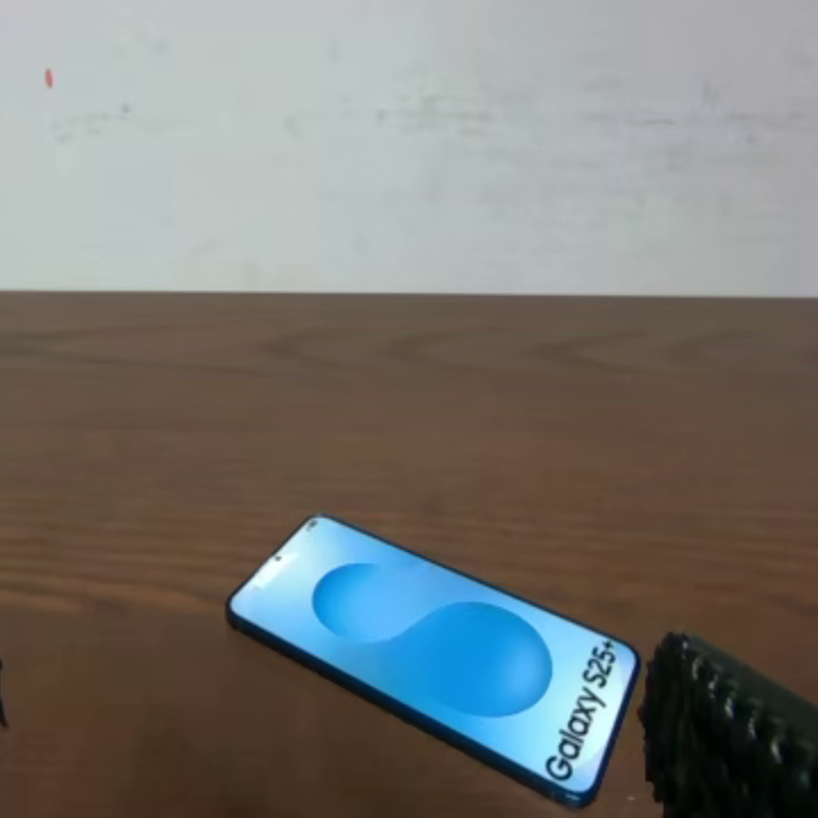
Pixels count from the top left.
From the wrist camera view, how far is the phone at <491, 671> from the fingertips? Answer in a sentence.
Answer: The distance separating the phone at <491, 671> from the fingertips is 211 mm.
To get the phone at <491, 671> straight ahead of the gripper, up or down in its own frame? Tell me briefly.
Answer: You'd move down.
